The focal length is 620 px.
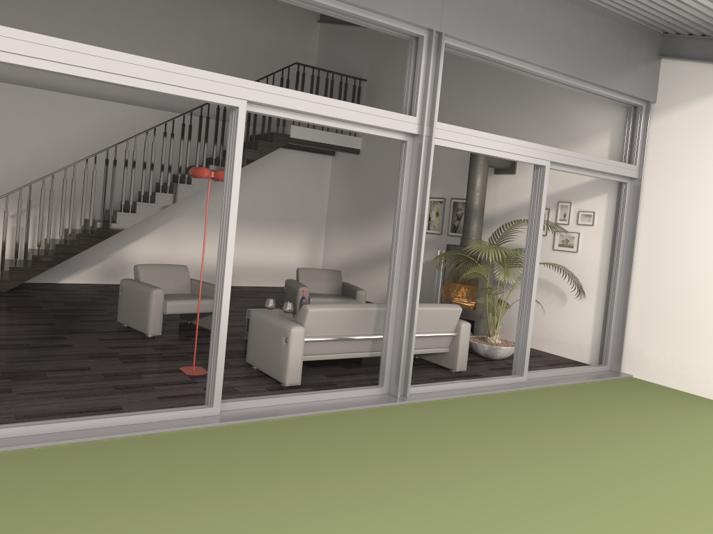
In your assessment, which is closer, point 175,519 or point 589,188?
point 175,519

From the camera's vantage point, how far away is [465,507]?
3.29 m

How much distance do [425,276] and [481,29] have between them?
5.18 meters

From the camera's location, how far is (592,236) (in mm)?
7444

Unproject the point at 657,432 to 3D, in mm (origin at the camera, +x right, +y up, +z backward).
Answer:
(2418, -1520, -4955)

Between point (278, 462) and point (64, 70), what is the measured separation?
262 centimetres

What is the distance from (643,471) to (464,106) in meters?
6.42

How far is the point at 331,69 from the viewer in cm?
1269

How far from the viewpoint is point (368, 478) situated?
11.7 ft

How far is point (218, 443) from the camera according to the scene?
3.85 meters

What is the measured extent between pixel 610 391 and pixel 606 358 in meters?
0.97

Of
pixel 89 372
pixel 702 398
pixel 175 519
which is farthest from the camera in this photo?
pixel 702 398

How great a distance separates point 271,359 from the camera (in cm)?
536

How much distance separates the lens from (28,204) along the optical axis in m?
8.65

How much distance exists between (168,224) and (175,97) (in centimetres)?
257

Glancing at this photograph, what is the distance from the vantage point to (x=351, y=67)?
1206 centimetres

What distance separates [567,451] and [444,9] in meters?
3.54

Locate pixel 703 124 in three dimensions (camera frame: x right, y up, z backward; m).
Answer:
(3.62, 1.24, -6.43)

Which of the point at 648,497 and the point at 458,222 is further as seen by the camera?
the point at 458,222

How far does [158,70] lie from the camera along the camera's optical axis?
3.88 m

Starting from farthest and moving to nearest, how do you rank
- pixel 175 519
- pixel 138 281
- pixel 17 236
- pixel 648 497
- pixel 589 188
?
pixel 17 236 > pixel 589 188 > pixel 138 281 > pixel 648 497 > pixel 175 519

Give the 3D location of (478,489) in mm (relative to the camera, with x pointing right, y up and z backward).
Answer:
(700, -1416, -3536)

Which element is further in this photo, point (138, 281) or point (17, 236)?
point (17, 236)
